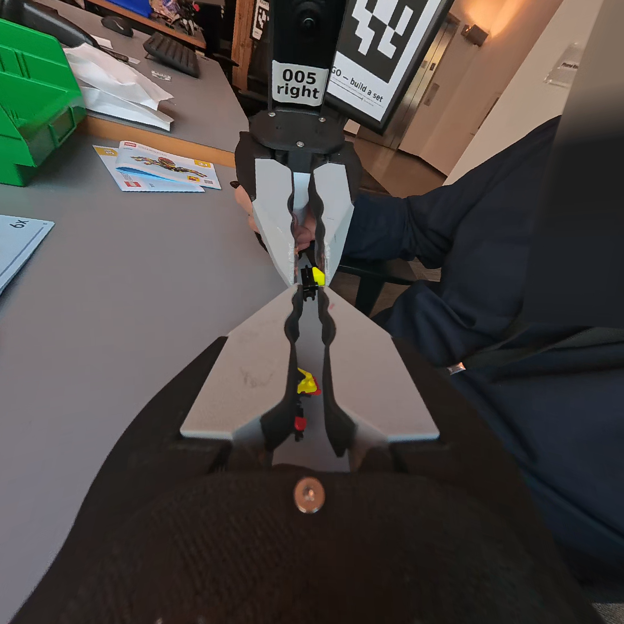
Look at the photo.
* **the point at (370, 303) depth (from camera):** 58.5 cm
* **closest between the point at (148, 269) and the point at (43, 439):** the point at (43, 439)
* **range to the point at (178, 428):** 6.5 cm
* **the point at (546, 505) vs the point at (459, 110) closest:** the point at (546, 505)
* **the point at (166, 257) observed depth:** 26.8 cm
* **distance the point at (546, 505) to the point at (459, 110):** 557.7 cm
